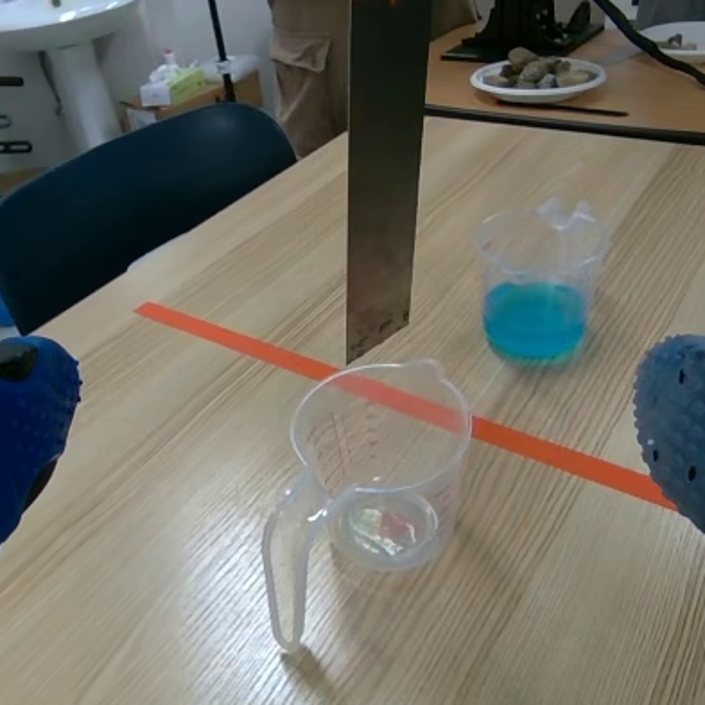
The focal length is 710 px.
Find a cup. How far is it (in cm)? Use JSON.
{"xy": [540, 253], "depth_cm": 55.0}
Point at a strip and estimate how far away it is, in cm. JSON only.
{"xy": [585, 467], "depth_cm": 43.4}
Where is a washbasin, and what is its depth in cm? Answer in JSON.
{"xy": [78, 15], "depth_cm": 233.8}
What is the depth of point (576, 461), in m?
0.437
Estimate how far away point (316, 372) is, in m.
0.546
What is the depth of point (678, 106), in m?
0.876
